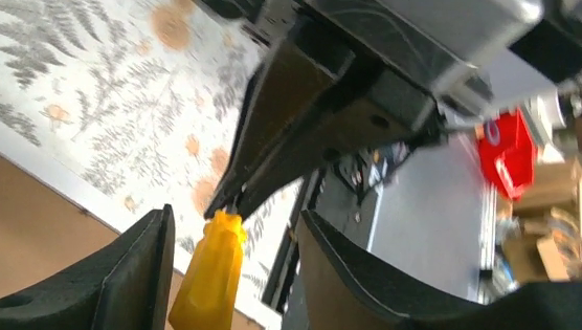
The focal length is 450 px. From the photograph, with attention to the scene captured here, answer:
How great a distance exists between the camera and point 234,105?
48.4cm

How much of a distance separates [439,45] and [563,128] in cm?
169.6

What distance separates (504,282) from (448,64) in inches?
40.37

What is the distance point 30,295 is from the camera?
2.83 inches

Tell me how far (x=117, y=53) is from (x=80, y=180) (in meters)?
0.129

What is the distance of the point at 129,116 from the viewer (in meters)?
0.378

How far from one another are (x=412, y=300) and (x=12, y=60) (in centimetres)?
33.8

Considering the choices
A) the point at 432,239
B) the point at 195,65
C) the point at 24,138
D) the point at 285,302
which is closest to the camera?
the point at 24,138

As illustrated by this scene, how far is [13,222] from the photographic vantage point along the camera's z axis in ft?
0.898

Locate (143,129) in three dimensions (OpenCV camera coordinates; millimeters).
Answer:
(-131, -32, 387)

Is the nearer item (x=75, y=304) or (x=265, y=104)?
(x=75, y=304)

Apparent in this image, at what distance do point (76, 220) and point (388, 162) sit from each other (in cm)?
50.9

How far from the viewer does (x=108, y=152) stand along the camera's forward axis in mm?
357

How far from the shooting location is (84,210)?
31.1cm

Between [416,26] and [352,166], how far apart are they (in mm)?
542

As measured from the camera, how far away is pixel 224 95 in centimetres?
47.4

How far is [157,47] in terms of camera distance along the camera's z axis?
0.414m

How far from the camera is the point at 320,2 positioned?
0.310ft

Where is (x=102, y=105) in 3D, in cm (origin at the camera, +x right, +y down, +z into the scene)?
(-15.7, -5.0, 35.9)

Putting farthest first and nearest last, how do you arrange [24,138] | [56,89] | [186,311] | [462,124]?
[462,124] > [56,89] > [24,138] > [186,311]

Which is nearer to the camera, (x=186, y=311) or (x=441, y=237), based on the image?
(x=186, y=311)

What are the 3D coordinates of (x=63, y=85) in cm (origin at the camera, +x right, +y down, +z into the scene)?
(-17.9, -6.3, 33.5)
